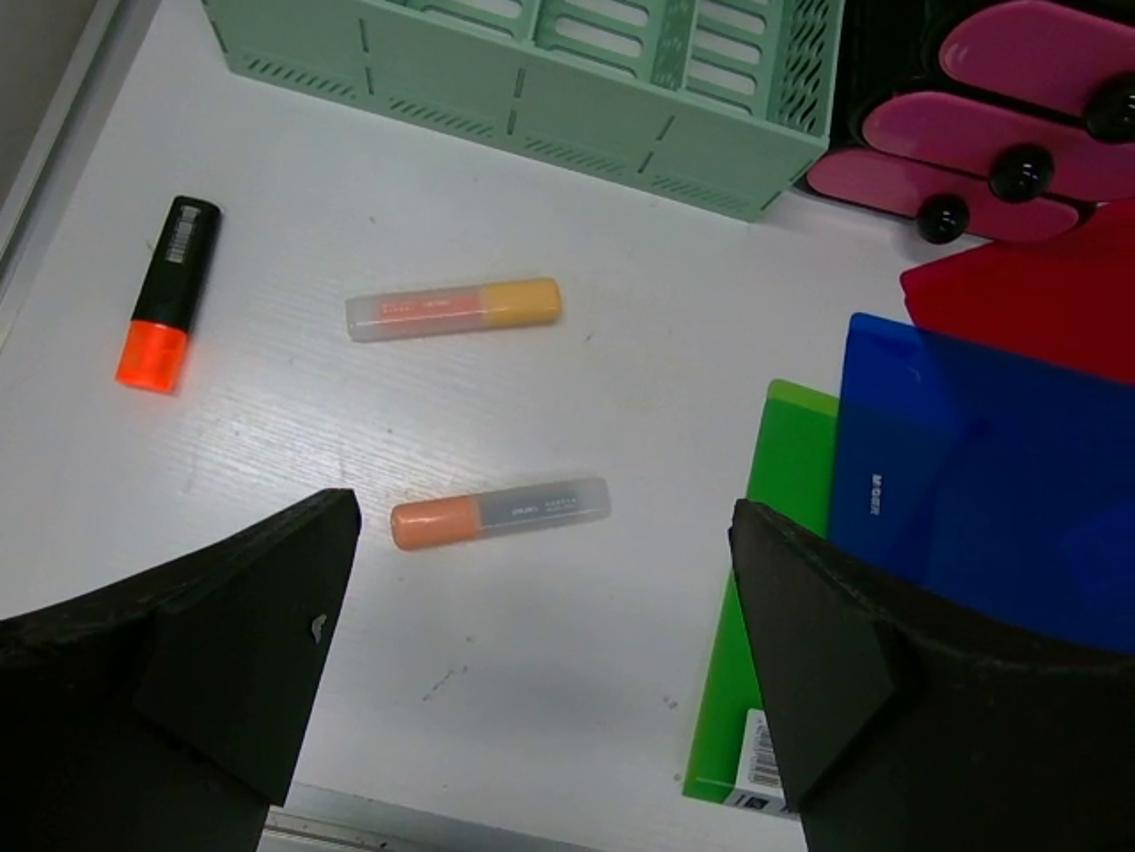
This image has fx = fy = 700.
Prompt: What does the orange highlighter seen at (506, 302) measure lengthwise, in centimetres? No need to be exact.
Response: Tip to tip, the orange highlighter seen at (506, 302) measures about 12 centimetres.

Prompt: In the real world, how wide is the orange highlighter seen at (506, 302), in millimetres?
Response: The width of the orange highlighter seen at (506, 302) is 24 millimetres.

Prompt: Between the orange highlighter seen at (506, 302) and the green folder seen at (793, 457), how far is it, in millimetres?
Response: The estimated distance from the orange highlighter seen at (506, 302) to the green folder seen at (793, 457) is 196 millimetres.

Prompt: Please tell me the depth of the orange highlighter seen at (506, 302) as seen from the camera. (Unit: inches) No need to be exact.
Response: In this image, the depth of the orange highlighter seen at (506, 302) is roughly 15 inches.

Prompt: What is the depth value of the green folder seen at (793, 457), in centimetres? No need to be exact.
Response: Looking through the camera, the green folder seen at (793, 457) is about 42 centimetres away.

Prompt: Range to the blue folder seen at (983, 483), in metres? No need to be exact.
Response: The blue folder seen at (983, 483) is at a depth of 0.44 metres.

